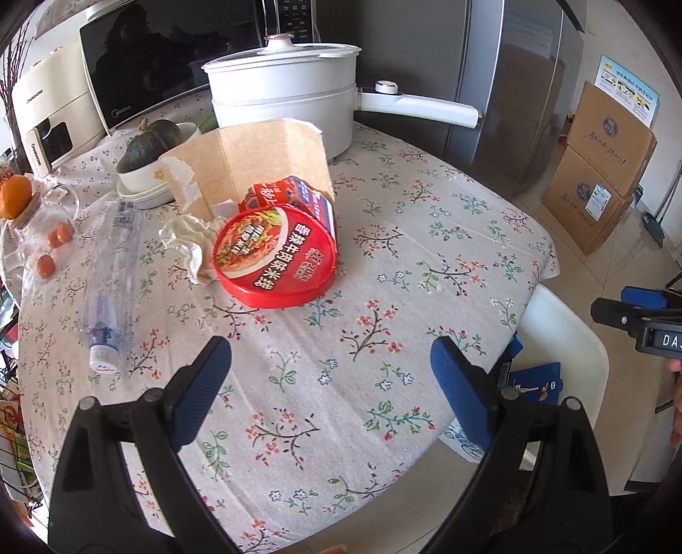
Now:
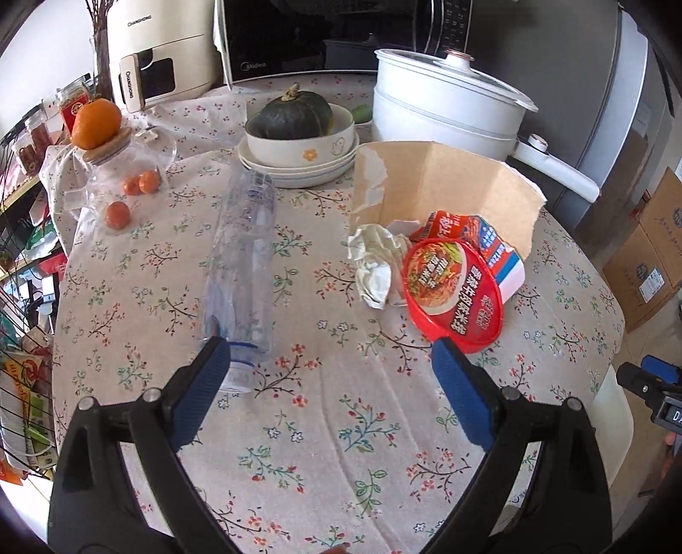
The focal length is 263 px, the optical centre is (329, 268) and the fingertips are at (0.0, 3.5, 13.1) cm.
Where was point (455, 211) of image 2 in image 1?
[269, 179]
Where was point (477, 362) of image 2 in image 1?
[312, 316]
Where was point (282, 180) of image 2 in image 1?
[146, 202]
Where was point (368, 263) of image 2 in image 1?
[178, 248]
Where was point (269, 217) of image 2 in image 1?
[128, 235]
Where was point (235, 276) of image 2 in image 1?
[107, 288]
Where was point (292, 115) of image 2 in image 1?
[143, 146]
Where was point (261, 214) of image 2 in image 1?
[121, 234]
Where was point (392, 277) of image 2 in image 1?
[204, 254]
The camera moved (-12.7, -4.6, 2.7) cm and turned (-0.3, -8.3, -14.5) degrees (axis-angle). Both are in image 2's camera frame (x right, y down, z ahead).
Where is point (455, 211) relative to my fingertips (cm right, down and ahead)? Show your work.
In image 1: (269, 179)
Lens distortion: too large to triangulate
Estimated depth ~ 24.0 cm
Right of the camera ~ 12.8 cm
Down from the camera ~ -5.8 cm
Offset = (right, down, depth) - fingertips = (12.8, -5.8, 24.0) - (0.0, 3.5, 13.1) = (12.8, -9.3, 10.9) cm
Is that point where the fingertips would close? no
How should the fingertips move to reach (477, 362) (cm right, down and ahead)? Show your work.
In image 1: (312, 316)
Lens distortion: too large to triangulate
Estimated depth ~ 20.0 cm
Right of the camera ~ 13.4 cm
Down from the camera ~ 8.5 cm
Offset = (right, down, depth) - fingertips = (13.4, 8.5, 20.0) - (0.0, 3.5, 13.1) = (13.4, 5.0, 6.9) cm
Is that point where the fingertips would close? no
